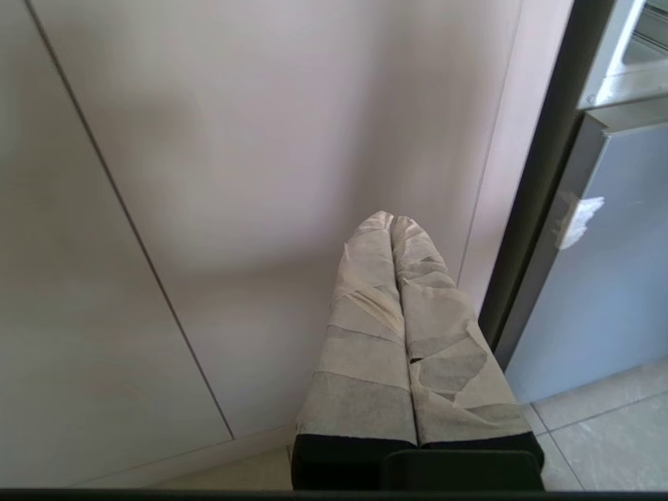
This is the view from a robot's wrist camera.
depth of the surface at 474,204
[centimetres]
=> 66.5 cm.
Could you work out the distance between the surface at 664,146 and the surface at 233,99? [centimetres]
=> 52.9 cm.
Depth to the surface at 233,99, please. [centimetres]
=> 45.4 cm.
